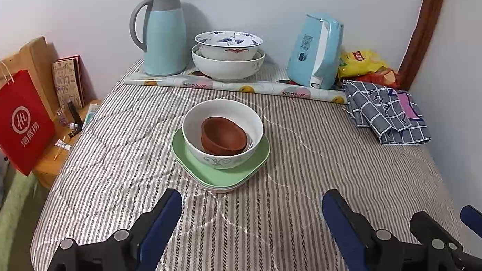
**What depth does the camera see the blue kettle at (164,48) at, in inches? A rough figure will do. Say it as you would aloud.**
nineteen inches

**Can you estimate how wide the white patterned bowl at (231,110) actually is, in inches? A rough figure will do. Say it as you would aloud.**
five inches

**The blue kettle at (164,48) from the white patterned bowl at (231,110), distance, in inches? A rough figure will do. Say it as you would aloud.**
eleven inches

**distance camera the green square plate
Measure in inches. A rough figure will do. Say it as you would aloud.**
twelve inches

